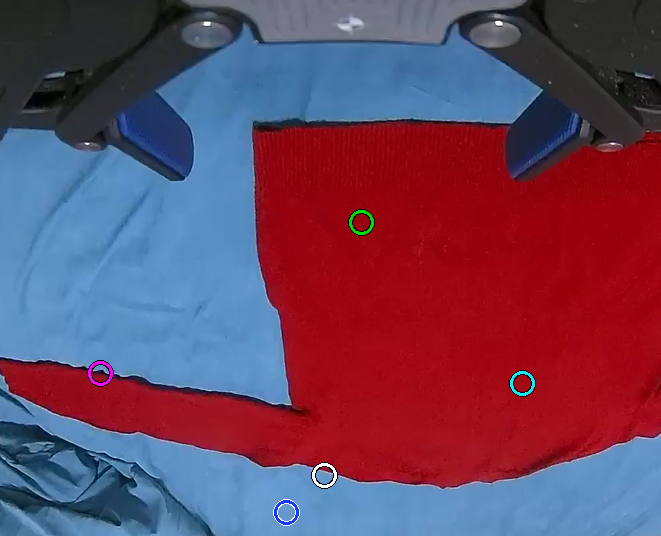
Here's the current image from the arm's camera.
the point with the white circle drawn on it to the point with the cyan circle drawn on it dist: 402 millimetres
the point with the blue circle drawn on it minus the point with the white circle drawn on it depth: 124 millimetres
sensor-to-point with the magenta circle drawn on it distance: 521 millimetres
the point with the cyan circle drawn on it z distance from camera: 415 millimetres
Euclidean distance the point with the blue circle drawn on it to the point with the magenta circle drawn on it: 487 millimetres
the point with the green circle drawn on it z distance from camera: 330 millimetres
